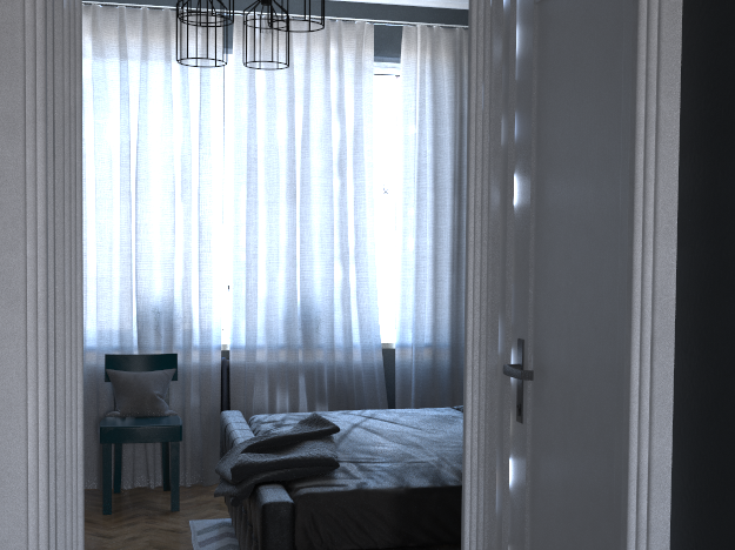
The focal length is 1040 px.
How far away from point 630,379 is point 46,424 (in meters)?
0.97

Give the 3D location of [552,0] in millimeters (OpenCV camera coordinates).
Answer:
(429, -637, 2428)

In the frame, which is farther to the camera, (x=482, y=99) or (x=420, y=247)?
(x=420, y=247)

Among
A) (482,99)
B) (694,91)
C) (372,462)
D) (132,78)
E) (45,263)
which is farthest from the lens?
(132,78)

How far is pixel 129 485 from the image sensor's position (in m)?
6.05

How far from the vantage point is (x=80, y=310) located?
252cm

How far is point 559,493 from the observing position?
2.36 metres

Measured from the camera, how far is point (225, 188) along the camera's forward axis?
657cm

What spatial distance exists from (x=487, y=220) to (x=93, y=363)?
12.8ft

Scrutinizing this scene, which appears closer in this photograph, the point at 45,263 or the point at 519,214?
the point at 45,263

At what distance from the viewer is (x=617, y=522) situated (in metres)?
2.04

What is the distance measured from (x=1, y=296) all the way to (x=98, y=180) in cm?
458

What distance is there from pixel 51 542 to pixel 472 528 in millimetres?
1054

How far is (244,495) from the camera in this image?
367cm

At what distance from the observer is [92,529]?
519 centimetres

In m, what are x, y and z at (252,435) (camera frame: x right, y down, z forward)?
(-0.52, 0.72, 4.70)

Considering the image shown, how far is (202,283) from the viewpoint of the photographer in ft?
20.1

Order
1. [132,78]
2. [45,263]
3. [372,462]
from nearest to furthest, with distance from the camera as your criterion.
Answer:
[45,263] → [372,462] → [132,78]

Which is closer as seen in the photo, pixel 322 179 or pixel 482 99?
pixel 482 99

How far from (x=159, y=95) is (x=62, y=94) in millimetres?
3704

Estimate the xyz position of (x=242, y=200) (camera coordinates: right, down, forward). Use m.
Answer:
(-0.73, -0.44, 6.19)

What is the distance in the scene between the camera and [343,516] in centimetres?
359

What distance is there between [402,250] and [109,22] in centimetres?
215
